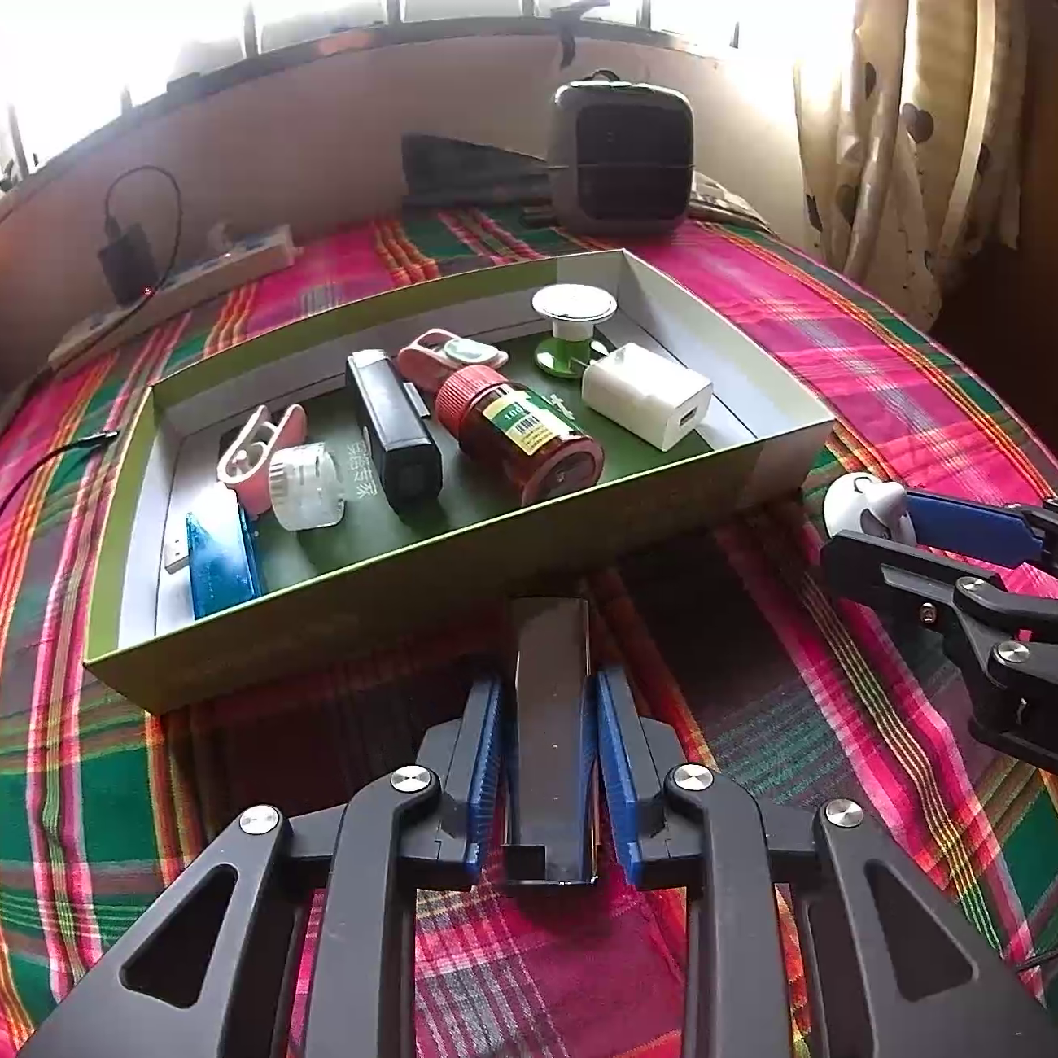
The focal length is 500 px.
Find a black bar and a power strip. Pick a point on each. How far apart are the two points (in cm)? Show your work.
Black bar: at (393, 430), depth ≈ 14.8 cm
Power strip: at (170, 285), depth ≈ 29.3 cm
Gap in the image plane ≈ 33.2 cm
Depth gap = 29.3 - 14.8 = 14.5 cm
Distance = √(gap in the image plane² + depth gap²) = √(33.2² + 14.5²) = 36.2 cm
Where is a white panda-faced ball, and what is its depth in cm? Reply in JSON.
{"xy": [858, 505], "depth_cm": 12.7}
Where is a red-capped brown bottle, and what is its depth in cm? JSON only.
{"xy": [521, 430], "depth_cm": 14.1}
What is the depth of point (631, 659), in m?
0.135
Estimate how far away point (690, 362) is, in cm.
21.0
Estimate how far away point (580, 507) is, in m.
0.125
